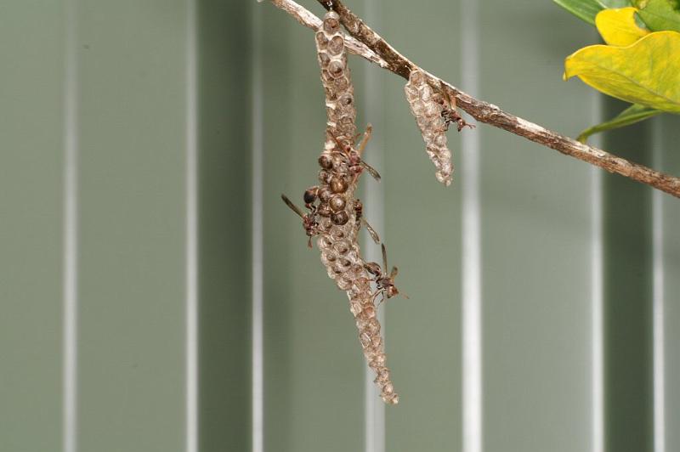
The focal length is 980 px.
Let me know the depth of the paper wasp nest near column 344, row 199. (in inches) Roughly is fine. 11
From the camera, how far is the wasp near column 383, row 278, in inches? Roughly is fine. 12
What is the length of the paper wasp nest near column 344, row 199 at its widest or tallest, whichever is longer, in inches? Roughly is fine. 4
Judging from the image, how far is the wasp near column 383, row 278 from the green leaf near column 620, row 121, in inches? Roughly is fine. 4
